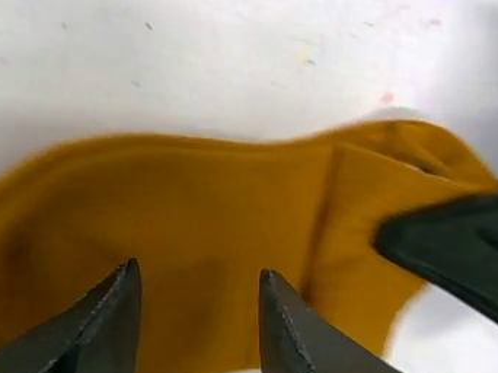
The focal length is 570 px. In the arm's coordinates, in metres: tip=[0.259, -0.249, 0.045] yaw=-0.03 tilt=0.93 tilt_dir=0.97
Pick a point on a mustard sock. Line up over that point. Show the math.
Mustard sock: pixel (210, 211)
Where the gripper would land: (139, 256)
Error right in the picture ≈ 0.024 m
Error up in the picture ≈ 0.013 m
Picture right, in the arm's axes = (cos(yaw), sin(yaw)) = (cos(-0.03), sin(-0.03)) = (1.000, -0.030)
Picture up, in the arm's axes = (-sin(yaw), cos(yaw)) = (0.030, 1.000)
Move = error right × picture right + error up × picture up = 0.024 × (1.000, -0.030) + 0.013 × (0.030, 1.000) = (0.024, 0.012) m
Goal = tip + move = (0.259, -0.249) + (0.024, 0.012) = (0.283, -0.237) m
Length of the move = √(0.024² + 0.012²) = 0.027 m
Lined up to begin with (within 0.02 m)? 0.027 ≥ 0.02, so no
